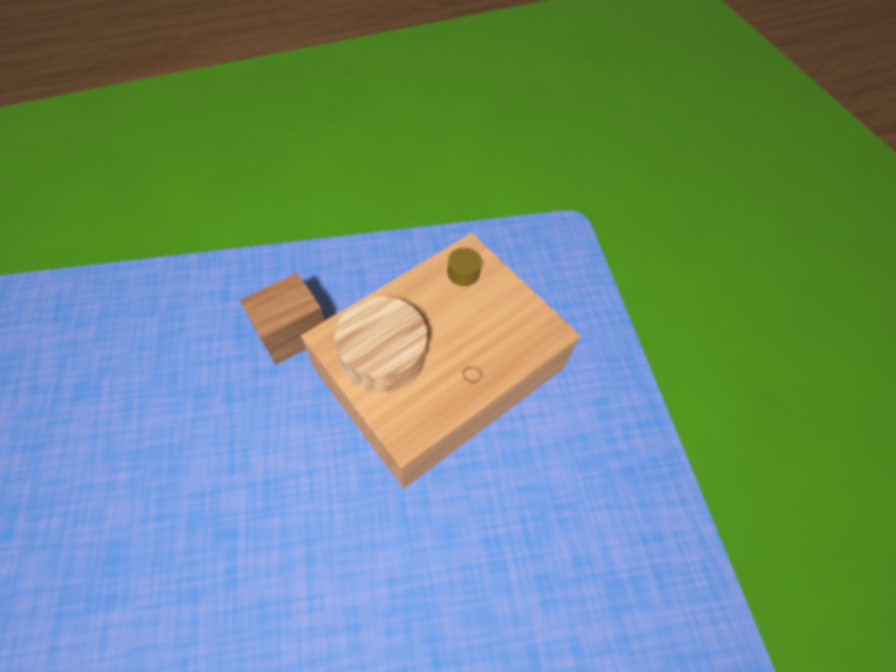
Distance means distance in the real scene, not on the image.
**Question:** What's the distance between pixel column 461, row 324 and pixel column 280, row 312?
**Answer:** 4 inches

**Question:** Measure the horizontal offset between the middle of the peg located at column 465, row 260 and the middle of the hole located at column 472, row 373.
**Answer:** 2 inches

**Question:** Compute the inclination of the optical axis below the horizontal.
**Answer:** 59°

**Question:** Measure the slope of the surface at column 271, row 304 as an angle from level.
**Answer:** 0°

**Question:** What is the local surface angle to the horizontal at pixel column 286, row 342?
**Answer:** 90°

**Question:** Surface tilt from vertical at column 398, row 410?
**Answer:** 90°

